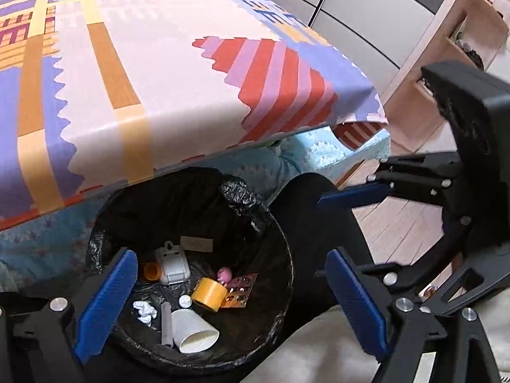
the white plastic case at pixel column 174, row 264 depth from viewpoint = 39 cm
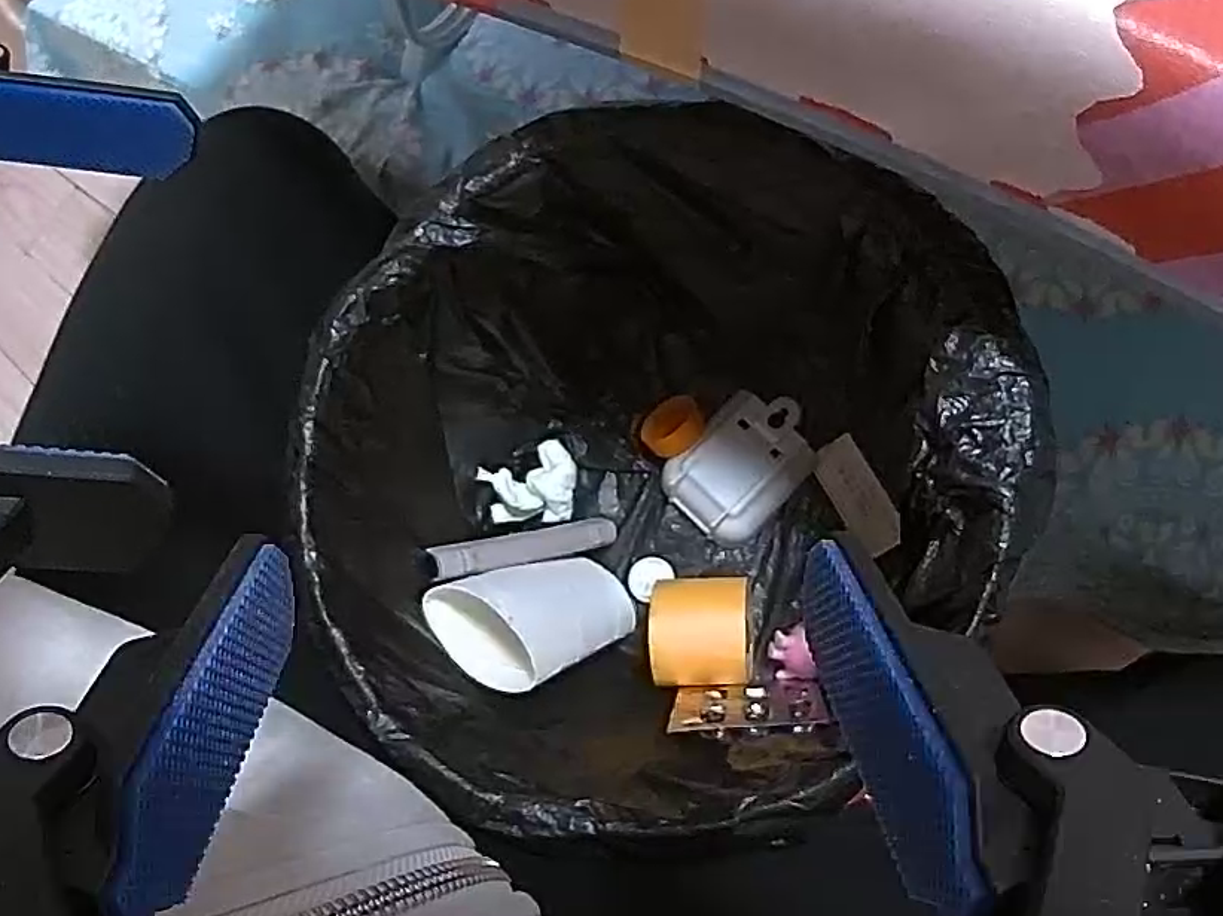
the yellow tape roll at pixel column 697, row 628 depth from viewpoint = 36 cm
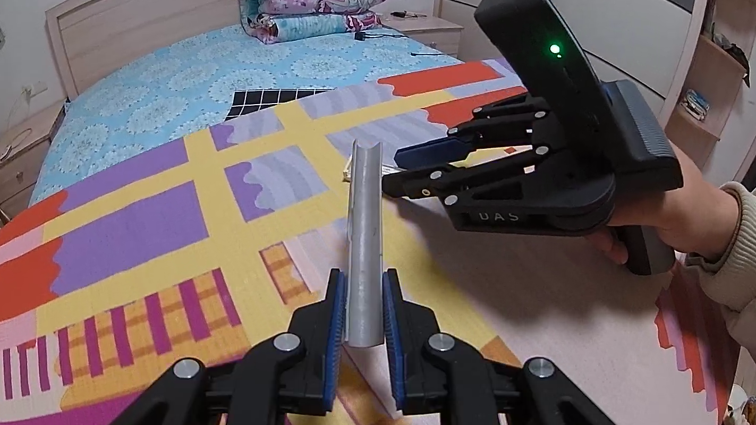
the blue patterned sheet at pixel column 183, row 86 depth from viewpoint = 96 cm
